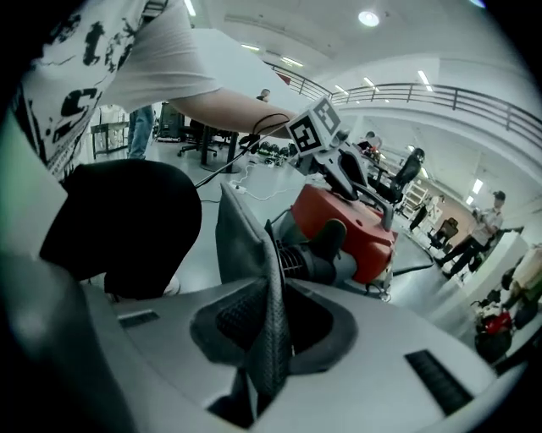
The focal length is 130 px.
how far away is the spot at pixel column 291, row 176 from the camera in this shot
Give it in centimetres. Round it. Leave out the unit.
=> 230
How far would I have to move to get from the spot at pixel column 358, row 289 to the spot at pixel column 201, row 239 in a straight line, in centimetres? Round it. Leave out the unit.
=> 69
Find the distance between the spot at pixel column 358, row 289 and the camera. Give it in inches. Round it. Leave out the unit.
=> 6
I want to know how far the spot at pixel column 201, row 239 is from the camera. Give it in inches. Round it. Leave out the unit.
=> 24
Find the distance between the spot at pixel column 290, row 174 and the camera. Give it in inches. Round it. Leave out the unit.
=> 94
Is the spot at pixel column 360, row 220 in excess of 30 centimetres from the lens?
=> No
